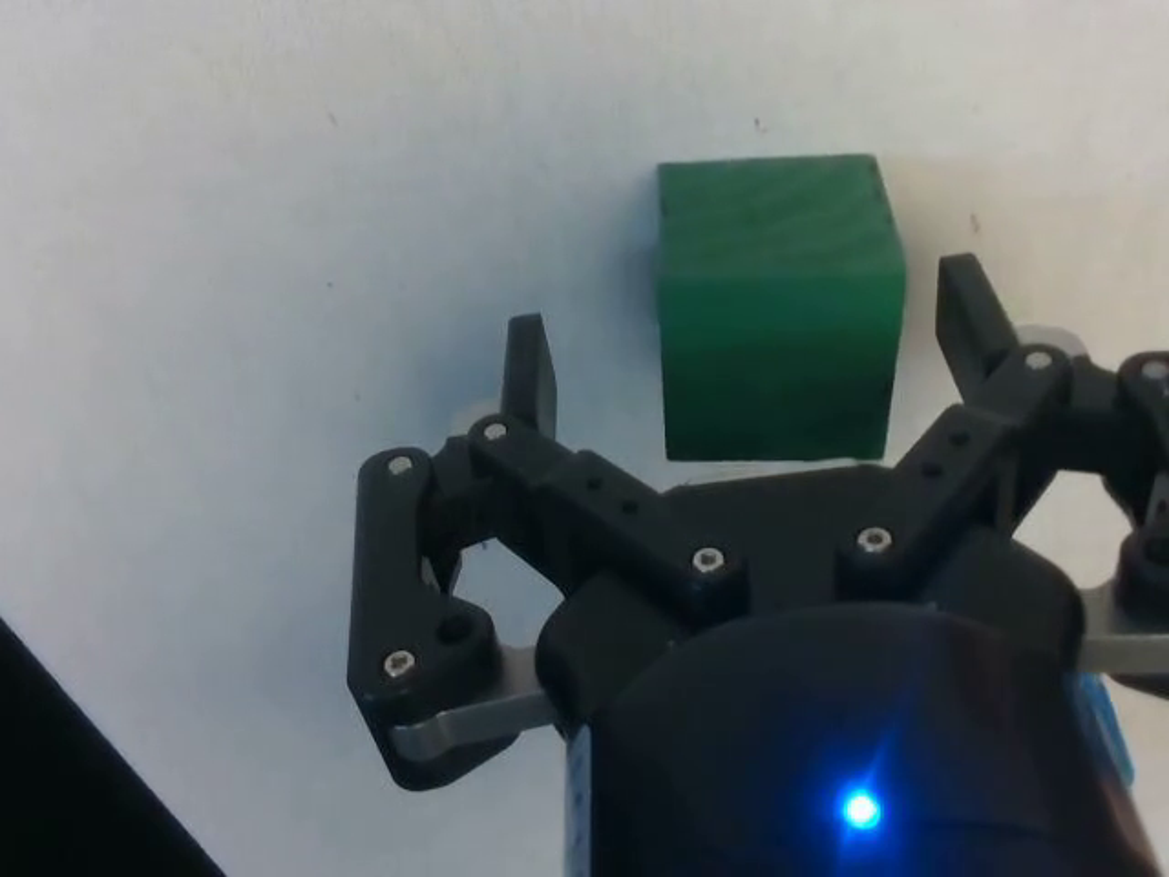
* **the green block at pixel (x=780, y=264) width, estimated:** 46 millimeters.
* **the green block at pixel (x=780, y=264) long side:** 68 millimeters.
* **the green block at pixel (x=780, y=264) camera range:** 214 millimeters.
